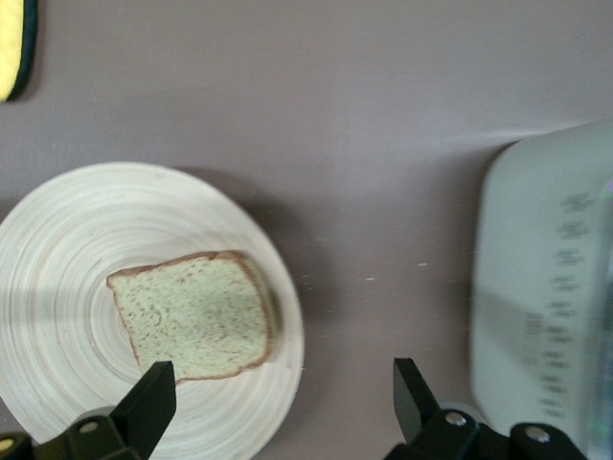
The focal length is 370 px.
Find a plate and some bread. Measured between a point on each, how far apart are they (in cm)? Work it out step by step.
Plate: at (101, 219), depth ≈ 32.7 cm
Bread: at (196, 310), depth ≈ 31.7 cm
Offset in the image plane ≈ 11.8 cm
Depth offset = 32.7 − 31.7 = 1.0 cm
Distance = √(offset in the image plane² + depth offset²) = √(11.8² + 1.0²) = 11.8 cm
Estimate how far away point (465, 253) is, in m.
0.313
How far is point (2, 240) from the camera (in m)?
0.332
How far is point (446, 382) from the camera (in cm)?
32.9
